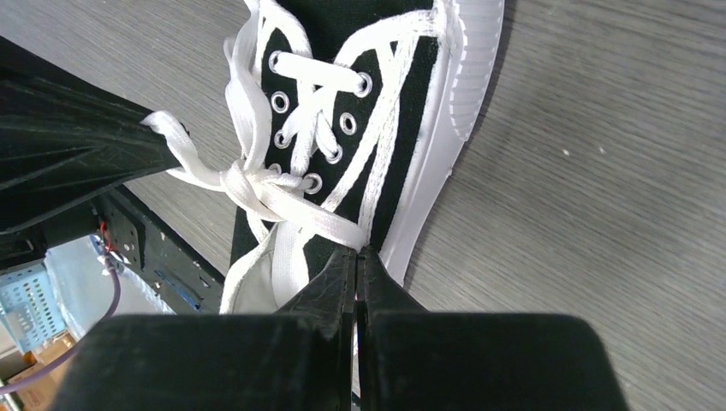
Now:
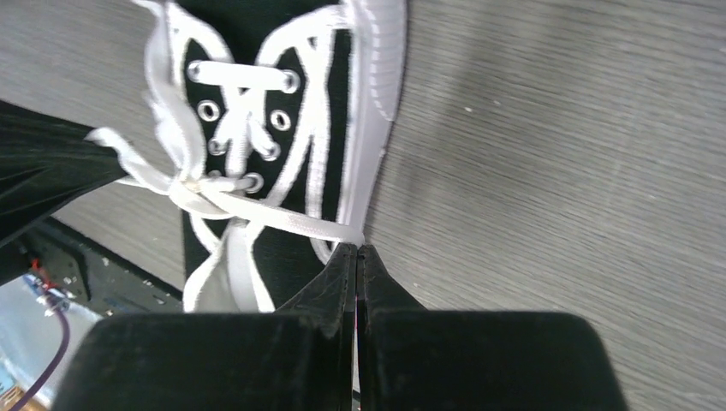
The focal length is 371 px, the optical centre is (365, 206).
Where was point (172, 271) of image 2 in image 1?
[220, 257]
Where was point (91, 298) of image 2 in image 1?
[143, 267]
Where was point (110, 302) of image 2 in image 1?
[159, 274]
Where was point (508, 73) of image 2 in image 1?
[622, 120]
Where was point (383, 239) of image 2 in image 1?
[441, 270]
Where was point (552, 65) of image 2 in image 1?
[679, 118]
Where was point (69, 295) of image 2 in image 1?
[125, 261]
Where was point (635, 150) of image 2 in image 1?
out of view
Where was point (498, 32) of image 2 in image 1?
[618, 74]
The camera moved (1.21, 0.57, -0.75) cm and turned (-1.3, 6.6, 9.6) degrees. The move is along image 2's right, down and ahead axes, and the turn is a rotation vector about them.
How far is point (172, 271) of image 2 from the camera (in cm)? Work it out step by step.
In image 1: (220, 257)
Lens distortion: small
With the camera's turn undone = (220, 257) rotated by (1.3, -6.6, -9.6) degrees = (180, 279)
Disparity in x = 180 - 172 = 8 px, too small to triangulate
Depth ≈ 31.7 cm
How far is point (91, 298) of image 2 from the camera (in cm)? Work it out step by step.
In image 1: (143, 267)
Lens distortion: small
With the camera's turn undone = (143, 267) rotated by (1.3, -6.6, -9.6) degrees = (96, 305)
Disparity in y = 305 - 298 = 7 px, too small to triangulate
Depth ≈ 40.3 cm
